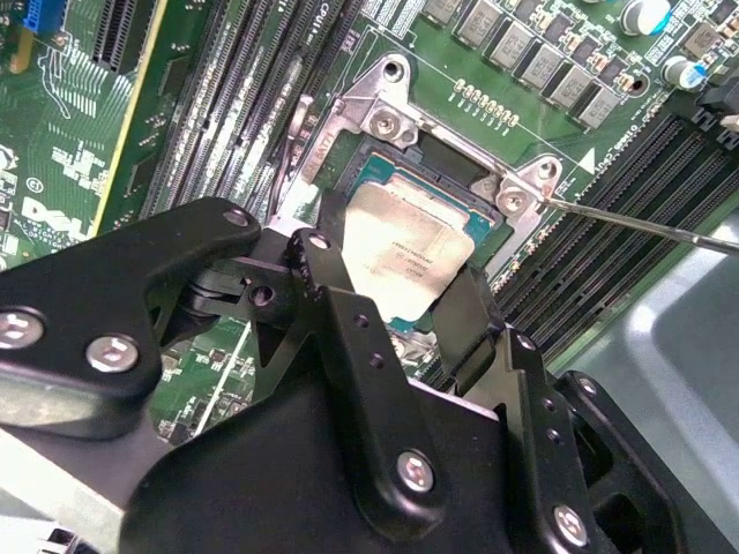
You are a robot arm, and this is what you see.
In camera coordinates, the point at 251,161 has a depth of 14.1 cm.
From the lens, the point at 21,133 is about 13.8 cm away.
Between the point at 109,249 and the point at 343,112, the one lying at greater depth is the point at 343,112.
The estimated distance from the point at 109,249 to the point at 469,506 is 7.3 cm.
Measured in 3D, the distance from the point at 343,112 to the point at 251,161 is 3.2 cm.
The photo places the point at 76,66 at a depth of 12.8 cm.
